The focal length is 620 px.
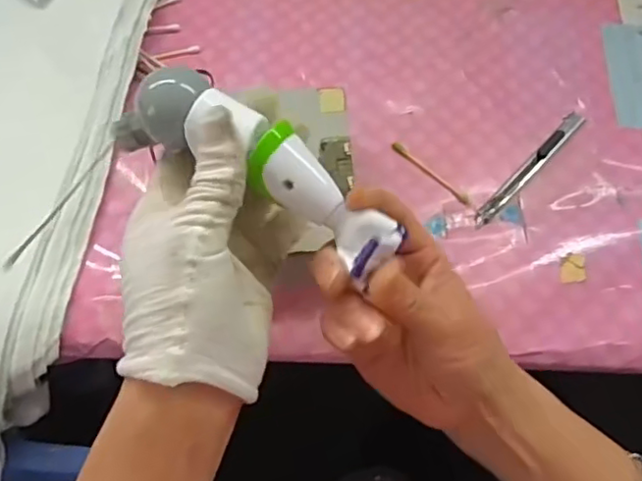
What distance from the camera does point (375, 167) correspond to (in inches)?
18.34

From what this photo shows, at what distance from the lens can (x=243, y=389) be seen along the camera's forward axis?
262 millimetres

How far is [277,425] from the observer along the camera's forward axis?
27.72 inches

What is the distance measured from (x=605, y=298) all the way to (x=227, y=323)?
286 millimetres

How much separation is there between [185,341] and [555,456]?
0.672 ft

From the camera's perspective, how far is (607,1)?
0.541m

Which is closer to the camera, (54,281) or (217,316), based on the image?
(217,316)

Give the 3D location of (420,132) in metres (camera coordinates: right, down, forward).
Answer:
(0.077, -0.084, 0.477)

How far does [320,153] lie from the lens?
1.317ft

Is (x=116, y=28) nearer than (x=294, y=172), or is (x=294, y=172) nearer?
(x=294, y=172)

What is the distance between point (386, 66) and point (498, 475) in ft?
1.037

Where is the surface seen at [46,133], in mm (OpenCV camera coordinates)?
(-203, -80, 458)

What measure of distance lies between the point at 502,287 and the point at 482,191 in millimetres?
74

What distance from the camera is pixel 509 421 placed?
12.30 inches

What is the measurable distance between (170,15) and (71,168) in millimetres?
165

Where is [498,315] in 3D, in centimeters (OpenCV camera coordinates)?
(11.8, 5.0, 41.1)

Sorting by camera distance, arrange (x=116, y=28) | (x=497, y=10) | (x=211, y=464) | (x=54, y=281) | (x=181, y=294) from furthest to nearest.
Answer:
(x=497, y=10) > (x=116, y=28) > (x=54, y=281) > (x=211, y=464) > (x=181, y=294)

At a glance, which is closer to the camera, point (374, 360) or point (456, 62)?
point (374, 360)

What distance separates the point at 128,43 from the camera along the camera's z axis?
484mm

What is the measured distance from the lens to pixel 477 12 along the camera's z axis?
53.2cm

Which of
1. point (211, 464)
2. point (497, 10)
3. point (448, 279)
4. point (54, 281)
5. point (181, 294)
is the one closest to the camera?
point (181, 294)

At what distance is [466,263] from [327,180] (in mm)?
188

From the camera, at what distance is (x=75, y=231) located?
0.430 m
